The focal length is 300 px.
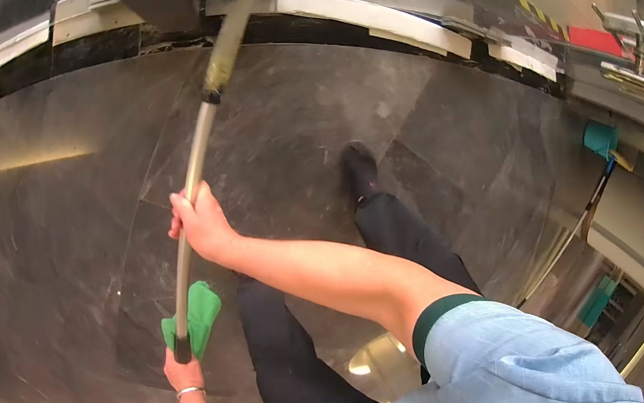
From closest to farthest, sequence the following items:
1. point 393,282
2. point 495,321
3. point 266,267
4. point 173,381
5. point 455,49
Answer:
point 495,321
point 393,282
point 266,267
point 173,381
point 455,49

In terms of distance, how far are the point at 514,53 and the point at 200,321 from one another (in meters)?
1.451

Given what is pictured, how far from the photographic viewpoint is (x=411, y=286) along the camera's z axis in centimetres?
27.1

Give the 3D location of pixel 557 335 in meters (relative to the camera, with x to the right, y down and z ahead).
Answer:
(0.171, 0.092, 0.144)

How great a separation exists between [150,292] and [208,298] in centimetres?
30.0

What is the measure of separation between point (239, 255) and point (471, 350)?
28.0 centimetres

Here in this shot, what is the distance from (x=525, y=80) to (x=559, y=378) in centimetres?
136.4

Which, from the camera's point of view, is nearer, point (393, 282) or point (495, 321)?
point (495, 321)

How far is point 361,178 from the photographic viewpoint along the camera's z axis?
88.7cm

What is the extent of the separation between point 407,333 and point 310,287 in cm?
12.3

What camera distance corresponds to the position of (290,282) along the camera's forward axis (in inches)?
13.26

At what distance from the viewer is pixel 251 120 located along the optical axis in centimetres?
72.1

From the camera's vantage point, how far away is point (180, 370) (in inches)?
18.69

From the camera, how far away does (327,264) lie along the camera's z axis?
1.040 ft

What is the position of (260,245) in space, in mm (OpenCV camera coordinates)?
(-75, 53, 350)

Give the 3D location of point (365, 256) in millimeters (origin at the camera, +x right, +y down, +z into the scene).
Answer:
(47, 60, 317)

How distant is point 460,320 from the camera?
21.2 cm

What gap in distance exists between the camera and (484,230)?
1.302m

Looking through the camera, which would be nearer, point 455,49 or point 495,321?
point 495,321

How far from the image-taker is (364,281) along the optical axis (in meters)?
0.300

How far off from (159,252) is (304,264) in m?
0.630

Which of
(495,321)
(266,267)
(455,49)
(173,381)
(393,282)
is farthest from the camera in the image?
(455,49)
